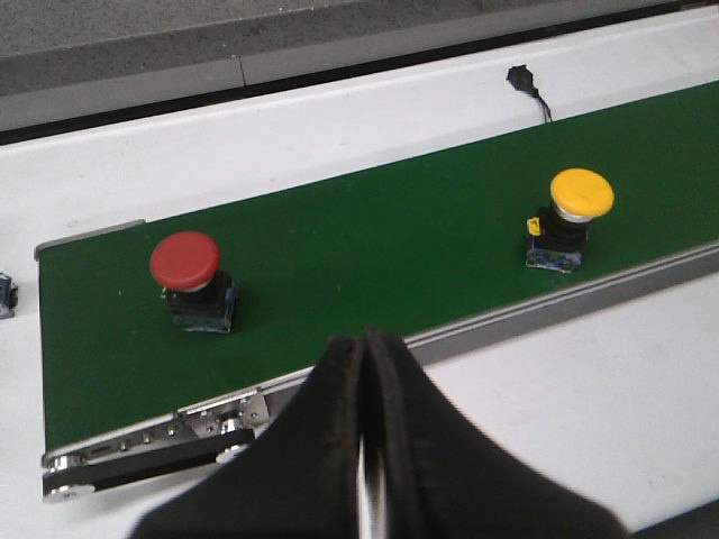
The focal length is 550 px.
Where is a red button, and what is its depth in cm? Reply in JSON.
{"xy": [185, 258], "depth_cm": 31.7}
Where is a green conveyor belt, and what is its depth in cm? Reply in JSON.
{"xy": [408, 246], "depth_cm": 40.5}
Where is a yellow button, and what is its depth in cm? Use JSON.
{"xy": [582, 193], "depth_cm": 33.6}
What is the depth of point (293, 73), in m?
0.585
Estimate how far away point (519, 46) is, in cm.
63.3
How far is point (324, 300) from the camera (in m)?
0.381
